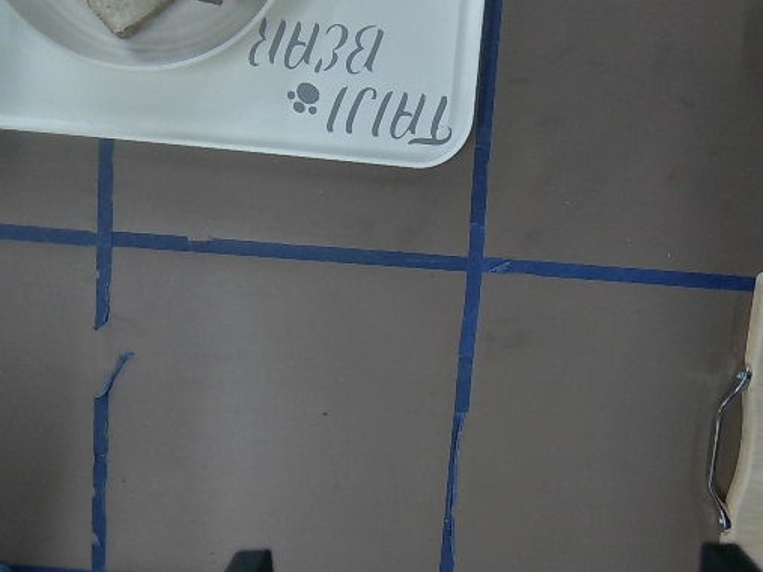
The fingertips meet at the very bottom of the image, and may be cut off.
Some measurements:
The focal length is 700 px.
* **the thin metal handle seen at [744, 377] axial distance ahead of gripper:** 12.1 inches
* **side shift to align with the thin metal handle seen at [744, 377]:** Right: 7.7 inches
